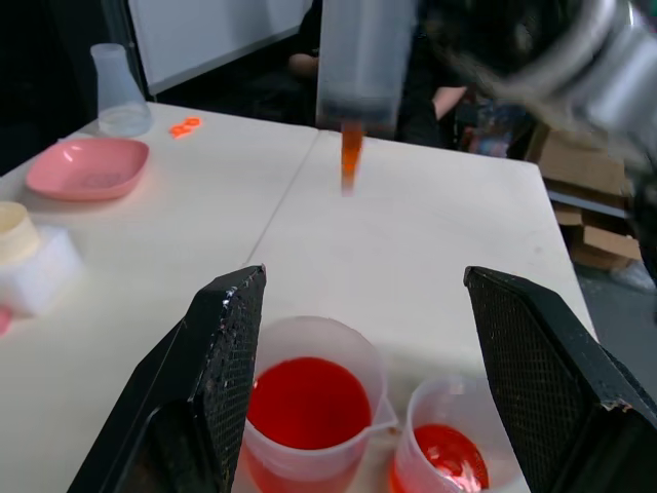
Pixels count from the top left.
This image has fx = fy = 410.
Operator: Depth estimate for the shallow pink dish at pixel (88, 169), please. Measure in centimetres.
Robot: I'd estimate 58.9 cm.
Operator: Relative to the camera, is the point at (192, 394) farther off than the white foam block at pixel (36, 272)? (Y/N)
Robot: N
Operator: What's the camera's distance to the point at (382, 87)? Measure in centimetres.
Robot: Roughly 17.1 cm from the viewpoint.
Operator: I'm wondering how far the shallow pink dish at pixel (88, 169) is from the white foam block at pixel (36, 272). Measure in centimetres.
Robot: It comes to 25.5 cm.
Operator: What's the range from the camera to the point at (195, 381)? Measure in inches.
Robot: I'd say 2.4 in.
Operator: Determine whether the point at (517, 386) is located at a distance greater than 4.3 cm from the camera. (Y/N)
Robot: Y
